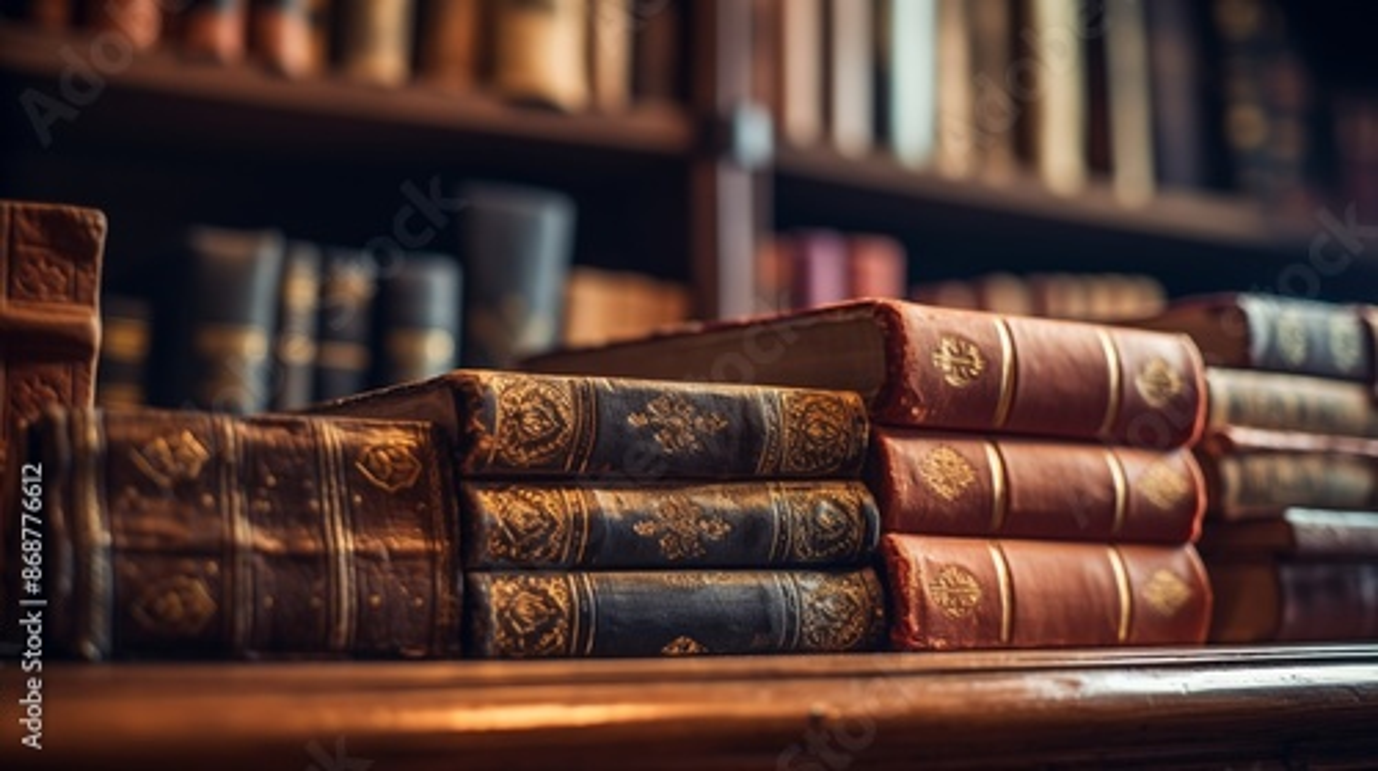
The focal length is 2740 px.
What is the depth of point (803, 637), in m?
1.317
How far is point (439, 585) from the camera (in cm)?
122.1
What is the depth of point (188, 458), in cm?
117.4
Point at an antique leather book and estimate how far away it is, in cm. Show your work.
Position in the image: (938, 367)
Endpoints: (525, 362), (1202, 389)
Size in the image = √((1202 − 525)² + (389 − 362)²) = 678 px
Actual size ≈ 35.3 cm
Depth = focal length × actual size / size in the image = 2740 × 35.3 / 678 = 142.7 cm
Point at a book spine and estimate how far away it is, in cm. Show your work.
Position in the image: (246, 538)
Endpoints: (48, 521), (456, 549)
Size in the image = √((456 − 48)² + (549 − 521)²) = 409 px
Actual size ≈ 17.6 cm
Depth = focal length × actual size / size in the image = 2740 × 17.6 / 409 = 117.9 cm
